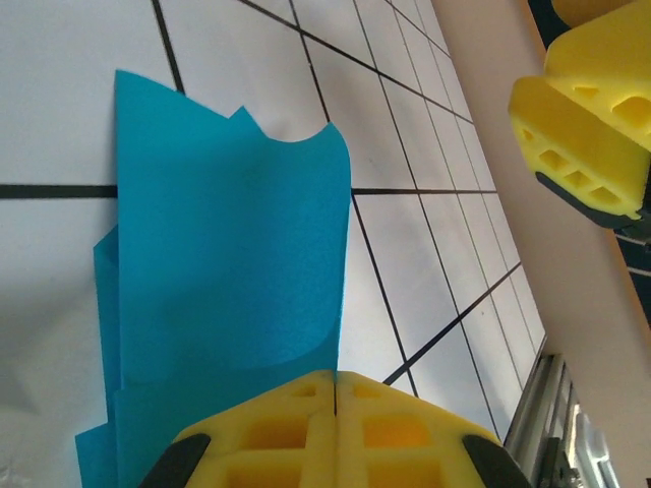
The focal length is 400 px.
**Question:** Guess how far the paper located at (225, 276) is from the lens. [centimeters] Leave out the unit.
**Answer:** 13.7

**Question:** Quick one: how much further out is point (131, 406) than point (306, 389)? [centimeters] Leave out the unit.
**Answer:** 2.0

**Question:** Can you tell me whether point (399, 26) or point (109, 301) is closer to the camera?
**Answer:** point (109, 301)

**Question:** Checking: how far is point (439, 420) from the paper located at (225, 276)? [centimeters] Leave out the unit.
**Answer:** 8.9

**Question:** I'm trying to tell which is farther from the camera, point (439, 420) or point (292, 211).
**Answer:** point (292, 211)

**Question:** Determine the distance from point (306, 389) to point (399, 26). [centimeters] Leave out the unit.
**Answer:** 41.8

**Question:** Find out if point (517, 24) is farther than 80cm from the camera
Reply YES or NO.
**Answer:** NO

